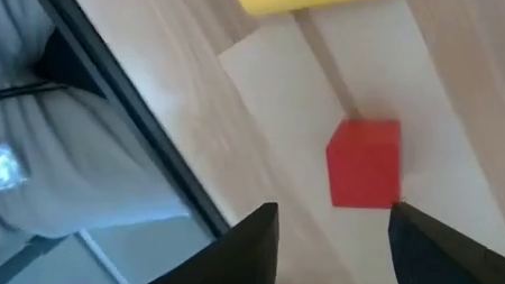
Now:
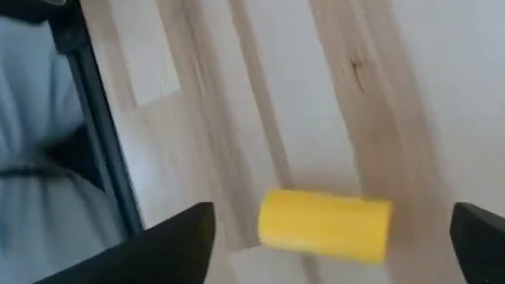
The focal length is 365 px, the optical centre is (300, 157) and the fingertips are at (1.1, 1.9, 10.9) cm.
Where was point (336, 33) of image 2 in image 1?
out of view
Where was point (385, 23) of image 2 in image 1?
out of view
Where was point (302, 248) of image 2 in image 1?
[294, 5]
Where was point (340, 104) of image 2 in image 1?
out of view
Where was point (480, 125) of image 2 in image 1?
out of view
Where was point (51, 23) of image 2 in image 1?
out of view
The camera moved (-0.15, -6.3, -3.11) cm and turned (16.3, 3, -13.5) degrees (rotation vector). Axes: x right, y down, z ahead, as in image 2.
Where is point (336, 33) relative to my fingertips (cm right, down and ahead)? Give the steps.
Match in image 1: out of view, so can't triangulate
Estimated depth ≈ 18.1 cm
Right of the camera = (x - centre x) * depth / focal length = (336 - 300) * 18.1 / 365 = 1.8 cm
Down from the camera = (y - centre y) * depth / focal length = (33 - 157) * 18.1 / 365 = -6.1 cm
From the fingertips = (right, down, depth) - fingertips = (1.8, -6.1, 18.1) - (1.1, 1.9, 10.9) = (0.7, -8.0, 7.2) cm
Is that point where the fingertips would close? no
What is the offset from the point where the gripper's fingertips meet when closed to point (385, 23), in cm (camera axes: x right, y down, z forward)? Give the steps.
Match in image 1: out of view, so can't triangulate
Estimated depth ≈ 17.4 cm
Right of the camera = (x - centre x) * depth / focal length = (385 - 300) * 17.4 / 365 = 4.1 cm
Down from the camera = (y - centre y) * depth / focal length = (23 - 157) * 17.4 / 365 = -6.4 cm
From the fingertips = (right, down, depth) - fingertips = (4.1, -6.4, 17.4) - (1.1, 1.9, 10.9) = (3.0, -8.3, 6.5) cm
Is that point where the fingertips would close? no
